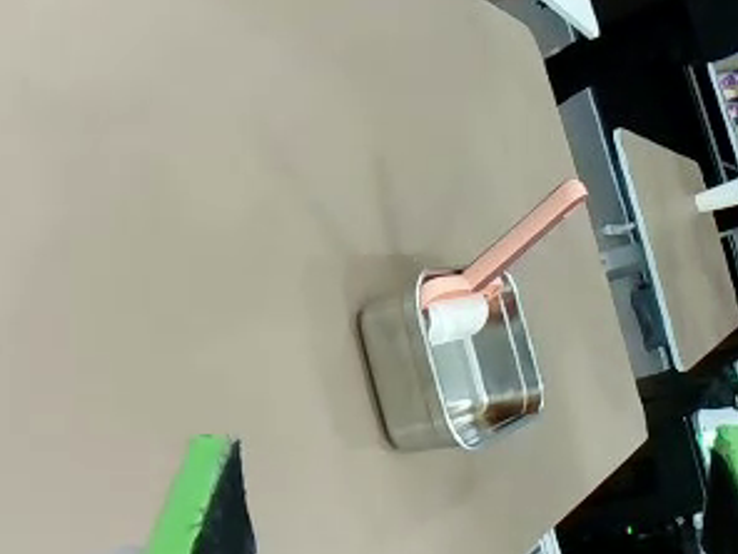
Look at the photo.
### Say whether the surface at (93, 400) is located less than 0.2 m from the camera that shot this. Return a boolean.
false

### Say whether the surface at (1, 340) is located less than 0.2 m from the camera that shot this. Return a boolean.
false

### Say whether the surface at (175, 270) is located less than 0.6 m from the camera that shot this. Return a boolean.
true

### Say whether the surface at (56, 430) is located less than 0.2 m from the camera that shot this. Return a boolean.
false

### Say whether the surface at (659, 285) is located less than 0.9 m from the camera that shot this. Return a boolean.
false

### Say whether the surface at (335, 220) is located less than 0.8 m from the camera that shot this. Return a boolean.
true

